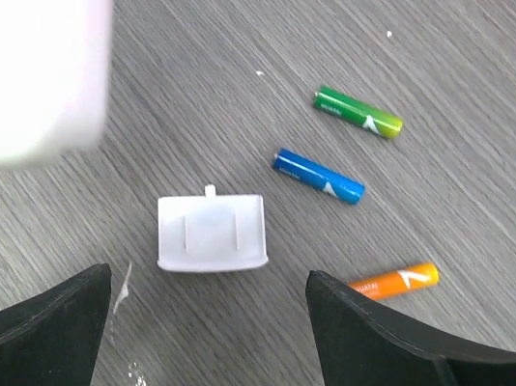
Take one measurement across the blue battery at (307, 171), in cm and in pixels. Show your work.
Actual size ≈ 4.2 cm
Endpoints: (276, 157), (360, 196)
Apparent size = √((360 - 276)² + (196 - 157)²) = 93 px
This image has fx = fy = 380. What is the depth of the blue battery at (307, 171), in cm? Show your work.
Depth = focal length × actual size / apparent size = 380 × 4.2 / 93 = 17.2 cm
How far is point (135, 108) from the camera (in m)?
0.185
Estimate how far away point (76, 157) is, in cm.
18.0
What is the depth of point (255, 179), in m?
0.180
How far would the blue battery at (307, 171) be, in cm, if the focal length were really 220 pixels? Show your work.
Depth = focal length × actual size / apparent size = 220 × 4.2 / 93 = 9.9 cm
